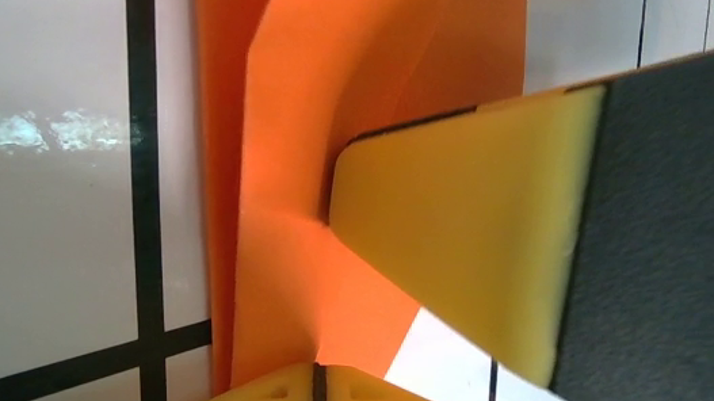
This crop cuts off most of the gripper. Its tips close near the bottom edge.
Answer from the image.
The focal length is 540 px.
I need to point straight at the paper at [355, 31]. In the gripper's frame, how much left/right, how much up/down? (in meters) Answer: The gripper should go 0.005 meters right and 0.058 meters up.
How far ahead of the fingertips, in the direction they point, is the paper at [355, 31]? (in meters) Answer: 0.018 meters in the pointing direction.
